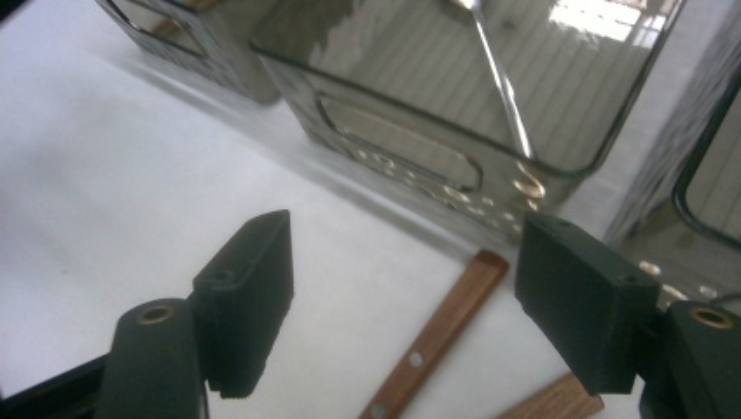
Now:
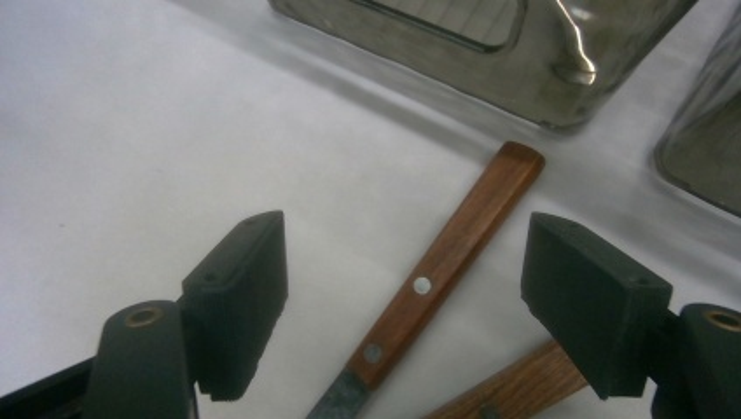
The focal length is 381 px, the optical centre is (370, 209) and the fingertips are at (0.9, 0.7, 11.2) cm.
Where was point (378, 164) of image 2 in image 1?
[385, 261]
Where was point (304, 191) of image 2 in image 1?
[328, 279]
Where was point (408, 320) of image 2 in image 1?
[405, 386]
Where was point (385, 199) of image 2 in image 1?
[390, 289]
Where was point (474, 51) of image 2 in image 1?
[454, 188]
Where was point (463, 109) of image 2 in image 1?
[451, 221]
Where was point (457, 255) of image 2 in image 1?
[442, 336]
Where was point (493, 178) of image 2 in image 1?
[470, 278]
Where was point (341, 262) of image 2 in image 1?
[355, 338]
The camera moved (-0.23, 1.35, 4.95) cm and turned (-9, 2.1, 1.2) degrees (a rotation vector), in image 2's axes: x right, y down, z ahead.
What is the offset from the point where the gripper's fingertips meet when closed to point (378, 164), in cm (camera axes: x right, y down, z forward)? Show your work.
Same point in image 1: (385, 261)
Lens distortion: small
Without the rotation = (385, 261) rotated by (9, -2.1, -1.2) degrees = (371, 201)
Disparity in y = 201 − 164 = 37 px
Pixels from centre = 201 − 209 = -8 px
Depth = (focal length × move down − pixels from centre × move ahead) ÷ disparity = (381 × 1.35 − (-8) × 4.95) ÷ 37 = (514.35 − (-39.6)) ÷ 37 = 553.95 ÷ 37 = 15.0 cm
Right of the camera = (x − centre x) × depth ÷ focal length = (378 − 370) × 15.0 ÷ 381 = 0.3 cm
Down from the camera = (y − centre y) × depth ÷ focal length = (164 − 209) × 15.0 ÷ 381 = -1.8 cm
Offset = (right, down, depth) − fingertips = (0.3, -1.8, 15.0) − (0.9, 0.7, 11.2) = (-0.6, -2.5, 3.8) cm
If I closed now, would that point be between the fingertips? no
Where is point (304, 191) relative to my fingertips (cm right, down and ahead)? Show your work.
Same point in image 1: (328, 279)
Lens distortion: small
Without the rotation = (328, 279) rotated by (9, -2.1, -1.2) degrees = (315, 220)
Disparity in y = 220 − 191 = 29 px
Pixels from centre = 220 − 209 = 11 px
Depth = (focal length × move down − pixels from centre × move ahead) ÷ disparity = (381 × 1.35 − 11 × 4.95) ÷ 29 = (514.35 − 54.45) ÷ 29 = 459.9 ÷ 29 = 15.9 cm
Right of the camera = (x − centre x) × depth ÷ focal length = (304 − 370) × 15.9 ÷ 381 = -2.8 cm
Down from the camera = (y − centre y) × depth ÷ focal length = (191 − 209) × 15.9 ÷ 381 = -0.8 cm
Offset = (right, down, depth) − fingertips = (-2.8, -0.8, 15.9) − (0.9, 0.7, 11.2) = (-3.7, -1.5, 4.7) cm
If I closed now, would that point be between the fingertips? no
